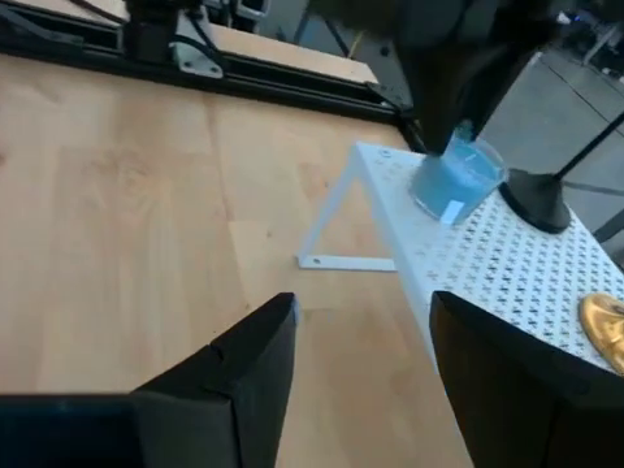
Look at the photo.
Prompt: Nearer to camera: the rack at pixel (502, 265), or the spot at (198, 181)?
Response: The rack at pixel (502, 265), I think.

Prompt: What distance is the spot at (437, 169) from the camera at?
Response: Around 26.5 centimeters.

Prompt: I'd like the distance from the camera to the spot at (611, 193).
Response: Roughly 314.3 centimeters.

Prompt: Find the distance between the spot at (248, 159) and the camera.
Response: 46.5 centimeters.

Prompt: So how far away from us is the spot at (137, 272) in this picture?
Response: Estimated at 32.6 centimeters.

